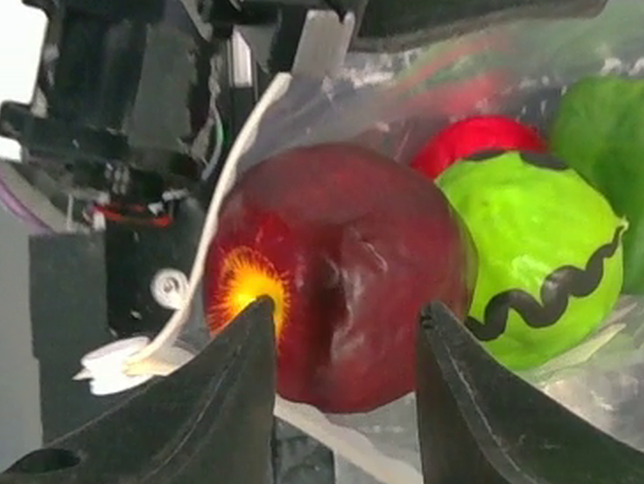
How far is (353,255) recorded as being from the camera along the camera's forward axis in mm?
168

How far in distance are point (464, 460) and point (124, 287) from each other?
35.0 centimetres

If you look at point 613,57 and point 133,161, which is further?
point 613,57

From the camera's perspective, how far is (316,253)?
167 millimetres

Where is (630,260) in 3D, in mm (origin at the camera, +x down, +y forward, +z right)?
(7, 282, 116)

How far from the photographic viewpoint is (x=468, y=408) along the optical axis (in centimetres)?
9.1

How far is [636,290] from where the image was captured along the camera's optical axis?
28.5 cm

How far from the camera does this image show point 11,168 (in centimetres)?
41.8

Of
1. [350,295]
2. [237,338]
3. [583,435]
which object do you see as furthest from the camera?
[350,295]

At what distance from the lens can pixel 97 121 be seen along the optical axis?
0.270 m

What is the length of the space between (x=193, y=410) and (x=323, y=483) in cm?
31.8

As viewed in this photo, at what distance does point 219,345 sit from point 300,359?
53mm

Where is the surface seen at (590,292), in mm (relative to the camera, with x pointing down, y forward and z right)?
(16, 244, 87)

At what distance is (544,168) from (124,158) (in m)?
0.147

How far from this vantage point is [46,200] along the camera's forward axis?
41.5 cm

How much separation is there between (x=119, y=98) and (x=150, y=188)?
37mm

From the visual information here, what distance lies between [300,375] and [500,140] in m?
0.158

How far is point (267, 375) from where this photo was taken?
4.39 inches

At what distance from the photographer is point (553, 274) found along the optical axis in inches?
9.44

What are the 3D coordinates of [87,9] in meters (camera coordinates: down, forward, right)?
(-0.081, 0.267, -0.082)

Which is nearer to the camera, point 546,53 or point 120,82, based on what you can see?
point 120,82

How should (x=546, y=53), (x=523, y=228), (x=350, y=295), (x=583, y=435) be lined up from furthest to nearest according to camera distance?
(x=546, y=53)
(x=523, y=228)
(x=350, y=295)
(x=583, y=435)

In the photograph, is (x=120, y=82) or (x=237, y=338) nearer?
(x=237, y=338)
